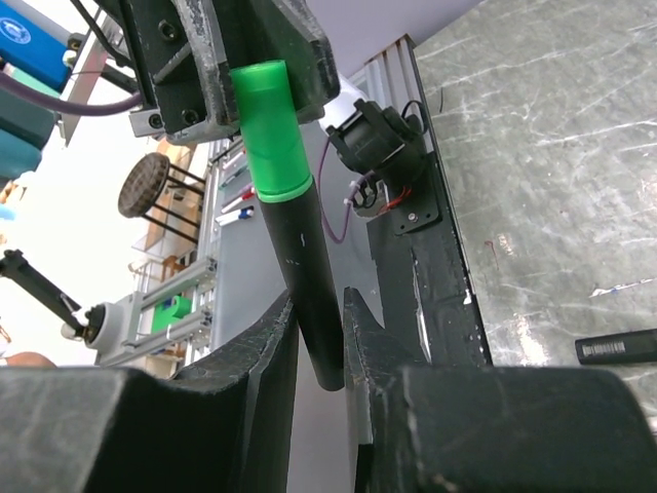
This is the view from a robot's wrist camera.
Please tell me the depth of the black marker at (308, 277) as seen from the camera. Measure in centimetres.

I'd say 11.4 cm.

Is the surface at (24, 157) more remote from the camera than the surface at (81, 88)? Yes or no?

yes

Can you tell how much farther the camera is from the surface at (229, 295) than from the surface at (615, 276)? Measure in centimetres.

Roughly 40.1 cm farther from the camera.

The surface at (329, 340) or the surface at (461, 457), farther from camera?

The surface at (329, 340) is further.

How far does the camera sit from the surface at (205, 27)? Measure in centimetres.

9.5 cm from the camera.

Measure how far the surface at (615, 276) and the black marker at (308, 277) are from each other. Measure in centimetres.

38.5 cm

